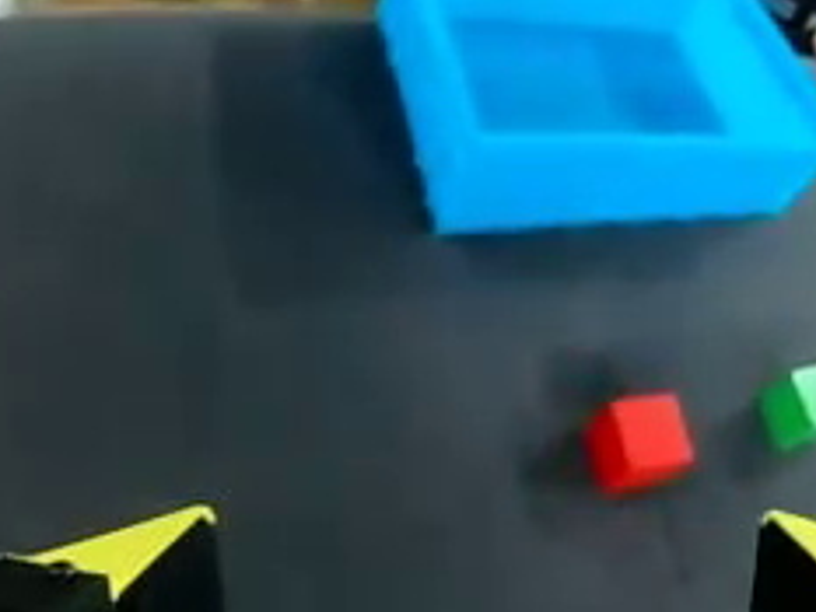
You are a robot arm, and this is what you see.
Query: Distance of the small green cube seen at column 810, row 400 from the lens?
A. 61.1 cm
B. 32.0 cm
Result: B.
Query: Is the small red cube seen at column 639, row 442 small enough across to fit a 2 cm opening?
A. No
B. Yes
Result: A.
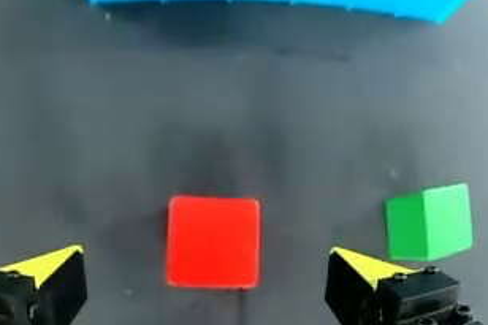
Query: Distance of the green cube seen at column 430, row 224 from the lens?
A. 2.3 cm
B. 5.0 cm
C. 10.9 cm
D. 1.0 cm
Result: C.
